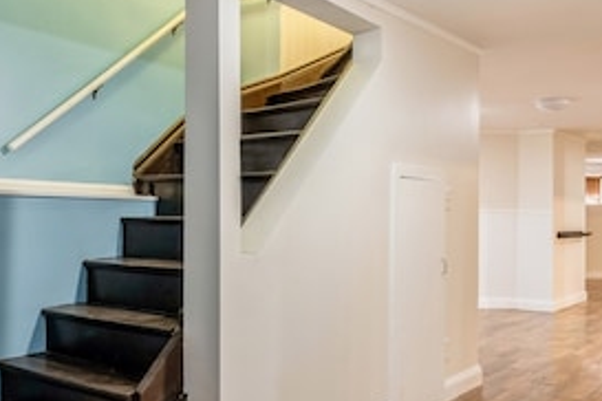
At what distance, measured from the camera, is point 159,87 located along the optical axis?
388cm

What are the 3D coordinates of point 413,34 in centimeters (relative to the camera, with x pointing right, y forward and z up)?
(60, 393, 94)

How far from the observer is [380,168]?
3.58 m

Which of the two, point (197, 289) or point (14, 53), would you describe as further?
point (14, 53)

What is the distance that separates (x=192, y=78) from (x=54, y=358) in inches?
56.6

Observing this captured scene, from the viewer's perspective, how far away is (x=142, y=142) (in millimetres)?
3721

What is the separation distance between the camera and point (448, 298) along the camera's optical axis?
14.0ft

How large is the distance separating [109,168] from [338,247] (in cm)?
134

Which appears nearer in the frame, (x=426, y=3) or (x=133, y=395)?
(x=133, y=395)

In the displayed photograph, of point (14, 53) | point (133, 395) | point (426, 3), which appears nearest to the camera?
point (133, 395)

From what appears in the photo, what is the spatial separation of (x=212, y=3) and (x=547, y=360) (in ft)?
14.7

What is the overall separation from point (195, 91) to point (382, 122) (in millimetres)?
1331

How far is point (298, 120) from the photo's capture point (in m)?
3.76

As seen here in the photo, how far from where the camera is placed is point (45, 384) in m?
2.63

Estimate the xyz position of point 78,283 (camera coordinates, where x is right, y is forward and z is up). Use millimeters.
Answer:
(-1143, 3154, -422)

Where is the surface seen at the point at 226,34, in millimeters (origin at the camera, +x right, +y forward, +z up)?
(-307, 2555, 643)

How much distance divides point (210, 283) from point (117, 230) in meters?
1.12

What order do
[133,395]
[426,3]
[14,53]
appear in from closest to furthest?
[133,395] → [14,53] → [426,3]

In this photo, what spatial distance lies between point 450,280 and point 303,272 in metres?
1.66

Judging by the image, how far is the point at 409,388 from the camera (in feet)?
12.4

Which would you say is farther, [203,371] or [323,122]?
[323,122]

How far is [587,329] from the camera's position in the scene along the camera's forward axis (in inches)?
292

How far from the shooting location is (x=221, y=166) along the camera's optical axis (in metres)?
2.52
